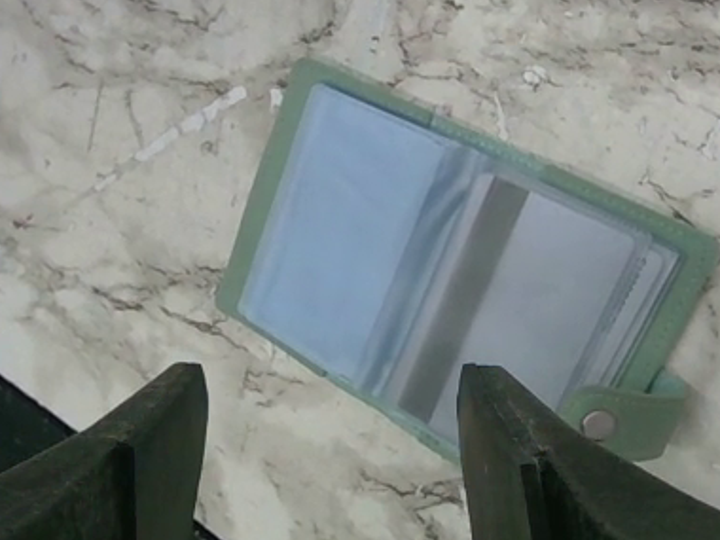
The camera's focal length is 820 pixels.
How far off is the spot at pixel <67, 330> from whoever took this picture, in cm?

37.9 centimeters

camera-to-spot at pixel <186, 105> minus camera-to-spot at pixel <641, 6>, in cm?

8.9 centimeters

Any idea how far the spot at pixel <186, 105> is from the spot at pixel <345, 50>, in cm?

7.7 centimeters

